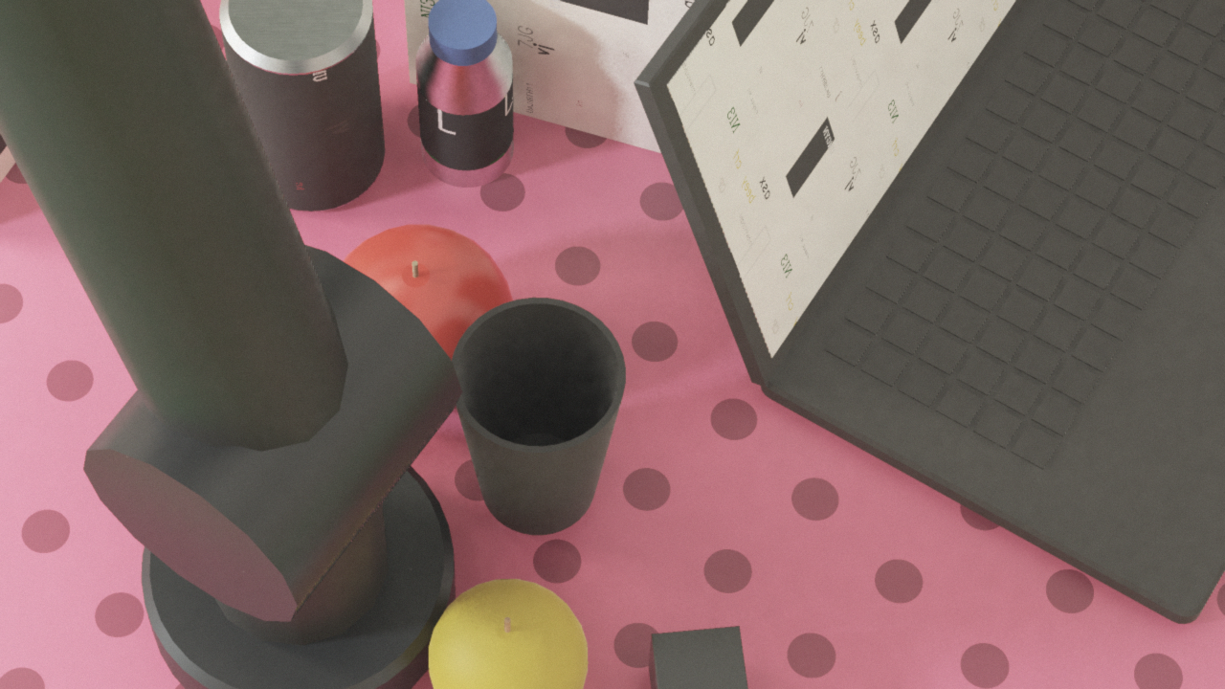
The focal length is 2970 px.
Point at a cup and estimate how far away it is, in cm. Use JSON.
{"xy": [539, 400], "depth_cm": 129.0}
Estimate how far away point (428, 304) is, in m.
1.26
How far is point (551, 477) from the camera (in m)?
1.23
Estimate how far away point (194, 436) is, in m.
1.08
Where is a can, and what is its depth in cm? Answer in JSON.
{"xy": [310, 93], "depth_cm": 127.8}
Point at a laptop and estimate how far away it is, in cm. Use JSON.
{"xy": [979, 252], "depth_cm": 135.1}
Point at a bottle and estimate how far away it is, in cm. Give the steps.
Pixel: (465, 95)
Edge pixels: (417, 94), (512, 92)
Size in pixels = √((512 − 417)² + (94 − 92)²) = 95 px
Real size ≈ 4.2 cm
Depth = focal length × real size / size in pixels = 2970 × 4.2 / 95 = 131.3 cm
